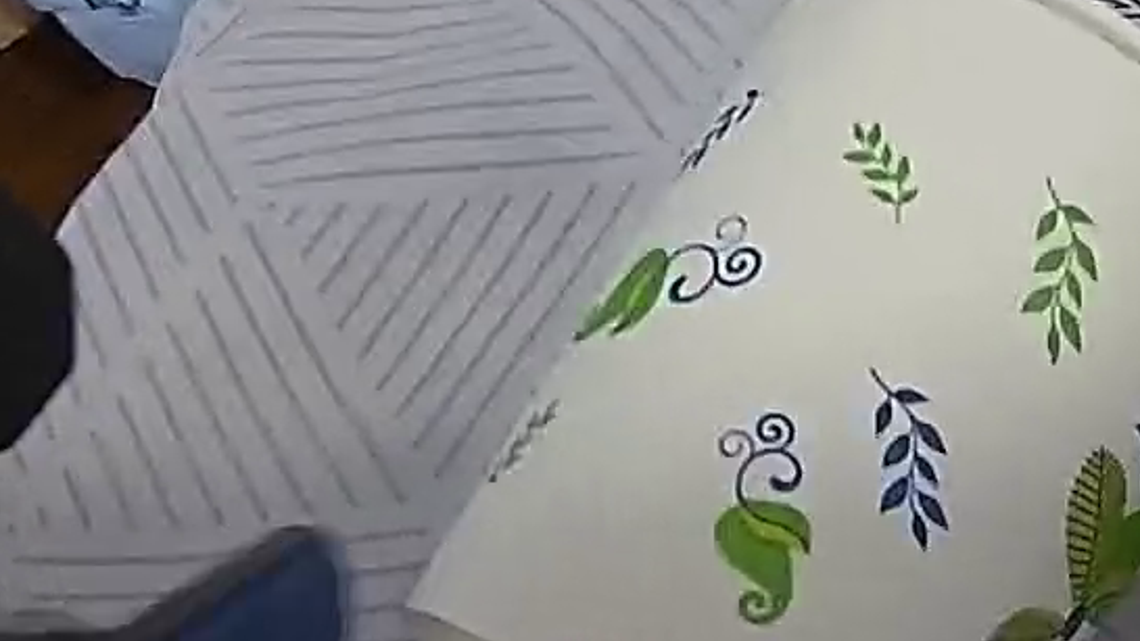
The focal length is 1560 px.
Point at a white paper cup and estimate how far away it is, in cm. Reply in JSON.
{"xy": [948, 316], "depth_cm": 13.3}
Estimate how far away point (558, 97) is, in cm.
23.7
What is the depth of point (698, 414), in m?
0.130
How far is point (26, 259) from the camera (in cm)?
9.9
